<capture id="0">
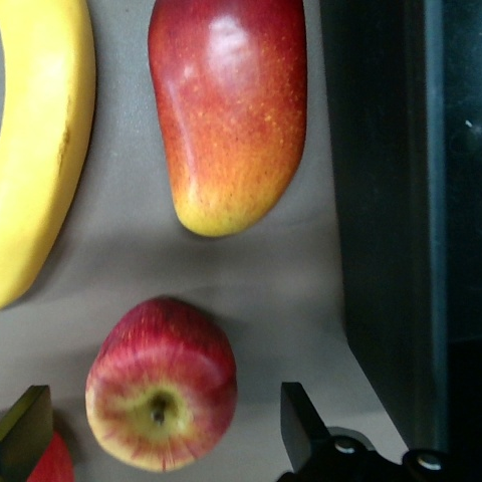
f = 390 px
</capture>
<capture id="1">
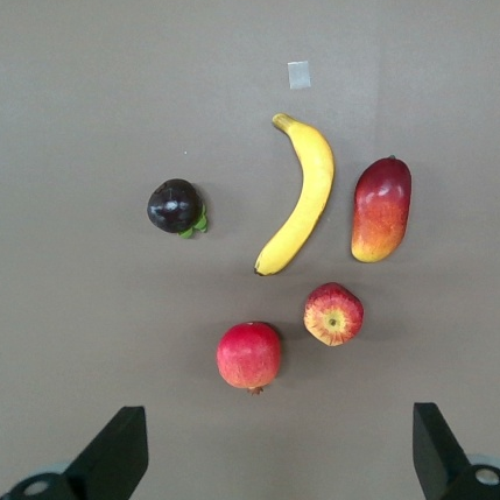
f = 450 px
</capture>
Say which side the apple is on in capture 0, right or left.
left
